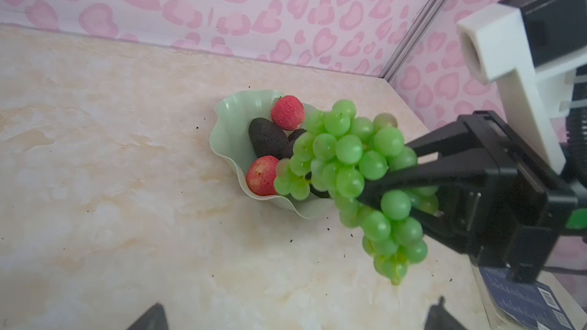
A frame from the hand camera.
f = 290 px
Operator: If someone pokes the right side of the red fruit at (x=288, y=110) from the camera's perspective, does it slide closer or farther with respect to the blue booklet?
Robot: farther
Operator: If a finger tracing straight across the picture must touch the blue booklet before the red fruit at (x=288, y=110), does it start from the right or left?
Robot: right
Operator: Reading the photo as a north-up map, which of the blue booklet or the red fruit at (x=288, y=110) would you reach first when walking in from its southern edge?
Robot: the blue booklet
